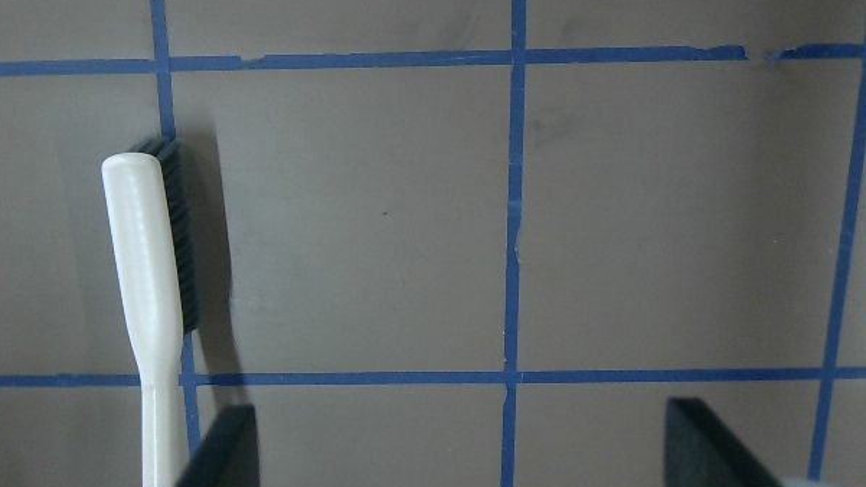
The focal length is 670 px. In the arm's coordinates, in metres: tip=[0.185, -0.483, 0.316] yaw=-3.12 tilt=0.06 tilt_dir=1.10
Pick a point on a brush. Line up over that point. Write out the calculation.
Brush: pixel (143, 180)
Going straight down, the gripper lands at: (439, 191)
Error right in the picture: about -0.187 m
Error up in the picture: about 0.018 m
Picture right, in the arm's axes = (cos(yaw), sin(yaw)) = (cos(-3.12), sin(-3.12)) = (-1.000, -0.022)
Picture up, in the arm's axes = (-sin(yaw), cos(yaw)) = (0.022, -1.000)
Move = error right * picture right + error up * picture up = -0.187 * (-1.000, -0.022) + 0.018 * (0.022, -1.000) = (0.187, -0.014) m
Target = tip + move = (0.185, -0.483) + (0.187, -0.014) = (0.372, -0.497) m
Distance to move = sqrt(0.187^2 + (-0.014)^2) = 0.188 m
Already lined up (within 0.02 m)? 0.188 >= 0.02, so no
